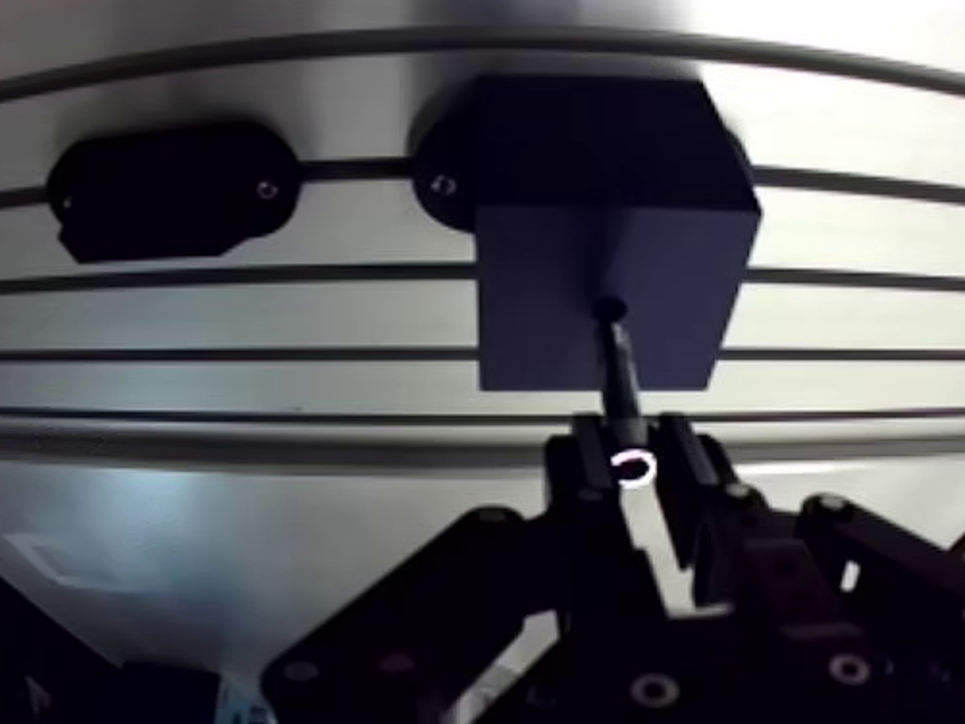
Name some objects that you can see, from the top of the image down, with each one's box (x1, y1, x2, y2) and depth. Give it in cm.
- dark blue box: [472, 77, 761, 391]; 18.4 cm
- black mounting plate: [46, 121, 302, 264]; 23.8 cm

